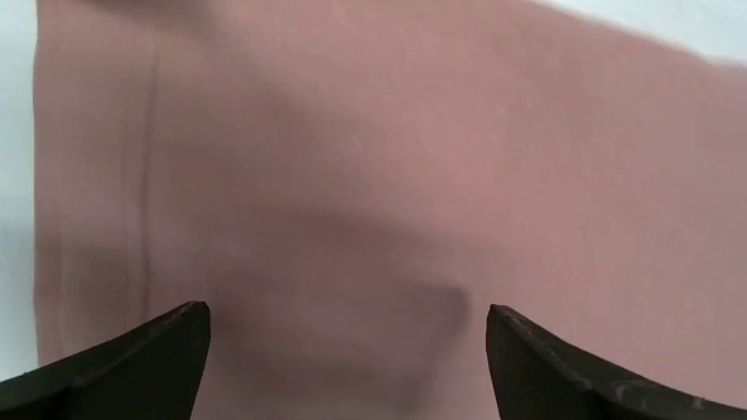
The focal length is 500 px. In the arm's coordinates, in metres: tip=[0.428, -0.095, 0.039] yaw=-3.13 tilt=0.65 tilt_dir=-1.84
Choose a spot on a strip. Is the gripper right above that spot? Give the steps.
Strip: at (347, 141)
Going straight down, the gripper lands at: (334, 292)
Offset right in the image ≈ 0.005 m
Offset up in the image ≈ 0.050 m
Image right, in the arm's axes = (cos(yaw), sin(yaw)) = (cos(-3.13), sin(-3.13)) = (-1.000, -0.012)
Image up, in the arm's axes = (-sin(yaw), cos(yaw)) = (0.012, -1.000)
Move = offset right · image right + offset up · image up = 0.005 · (-1.000, -0.012) + 0.050 · (0.012, -1.000) = (-0.004, -0.050) m
Goal = tip + move = (0.428, -0.095) + (-0.004, -0.050) = (0.424, -0.145) m
Length of the move = √((-0.004)² + (-0.050)²) = 0.050 m
Lined up (within 0.02 m)? 0.050 ≥ 0.02, so no
